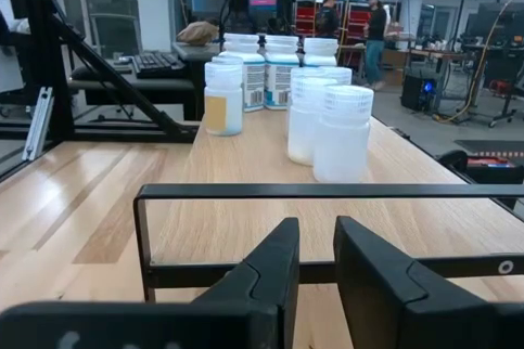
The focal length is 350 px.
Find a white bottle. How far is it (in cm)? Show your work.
Position in the image: (281, 44)
Edges: (282, 36), (282, 108)
Apparent size = 108 - 36 = 72 px
Real size: about 8.5 cm
Distance from the camera = focal length * real size / apparent size = 350 * 8.5 / 72 = 41.3 cm
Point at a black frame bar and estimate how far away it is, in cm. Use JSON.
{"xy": [163, 274], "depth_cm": 15.6}
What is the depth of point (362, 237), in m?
0.088
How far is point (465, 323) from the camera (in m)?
0.041
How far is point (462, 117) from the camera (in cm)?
387.8
